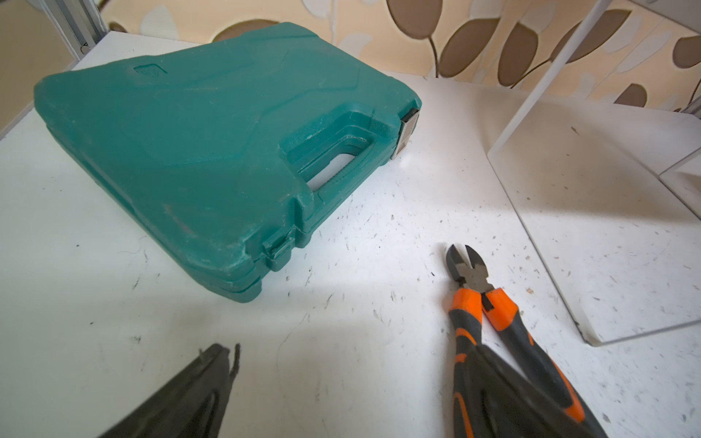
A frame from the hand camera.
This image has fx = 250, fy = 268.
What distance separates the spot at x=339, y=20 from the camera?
0.355 metres
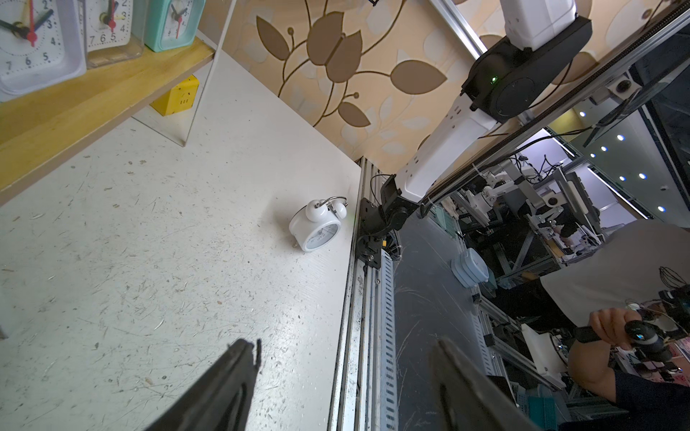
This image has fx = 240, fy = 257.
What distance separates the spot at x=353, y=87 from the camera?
0.704 metres
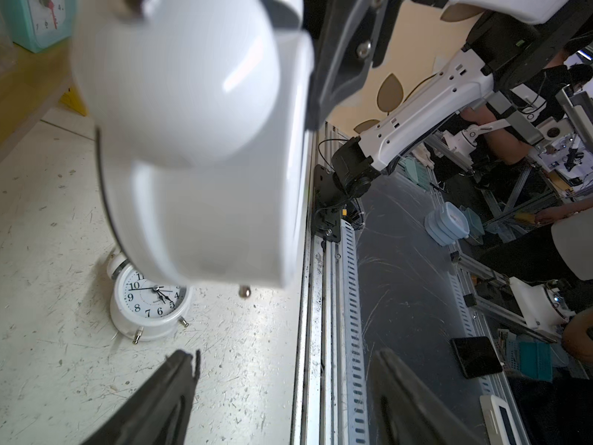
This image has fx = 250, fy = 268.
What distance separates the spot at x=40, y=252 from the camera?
0.266 metres
